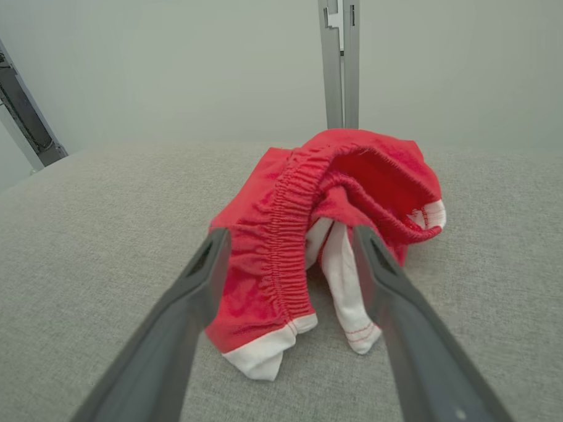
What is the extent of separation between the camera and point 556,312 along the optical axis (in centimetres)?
17.0

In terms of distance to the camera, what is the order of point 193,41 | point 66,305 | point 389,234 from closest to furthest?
point 389,234 → point 66,305 → point 193,41

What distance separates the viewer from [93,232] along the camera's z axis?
0.307 meters

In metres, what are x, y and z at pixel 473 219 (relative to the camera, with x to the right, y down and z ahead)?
(0.152, 0.007, 0.240)

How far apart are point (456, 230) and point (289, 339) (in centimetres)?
15.8

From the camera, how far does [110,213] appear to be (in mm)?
332

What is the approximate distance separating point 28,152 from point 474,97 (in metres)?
1.122

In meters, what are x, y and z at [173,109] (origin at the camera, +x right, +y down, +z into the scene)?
(-0.295, -0.279, 0.832)

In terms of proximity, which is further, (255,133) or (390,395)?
(255,133)

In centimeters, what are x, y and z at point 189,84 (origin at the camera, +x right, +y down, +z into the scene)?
(-23.3, -32.2, 77.3)

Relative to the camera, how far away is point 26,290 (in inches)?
10.13

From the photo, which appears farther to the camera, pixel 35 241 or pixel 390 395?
pixel 35 241

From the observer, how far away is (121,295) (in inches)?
9.19

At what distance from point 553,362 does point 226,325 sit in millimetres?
171

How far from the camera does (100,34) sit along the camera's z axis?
2.510 feet

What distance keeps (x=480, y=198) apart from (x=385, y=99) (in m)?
0.444

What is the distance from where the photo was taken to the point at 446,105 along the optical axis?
23.89 inches

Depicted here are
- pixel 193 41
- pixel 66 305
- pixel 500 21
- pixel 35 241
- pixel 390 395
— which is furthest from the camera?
pixel 193 41

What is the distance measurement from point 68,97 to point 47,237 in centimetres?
83.3

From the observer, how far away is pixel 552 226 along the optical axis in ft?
0.733

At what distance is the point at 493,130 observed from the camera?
1.982 ft

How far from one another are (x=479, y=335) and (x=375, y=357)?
0.195 feet

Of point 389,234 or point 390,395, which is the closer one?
point 390,395
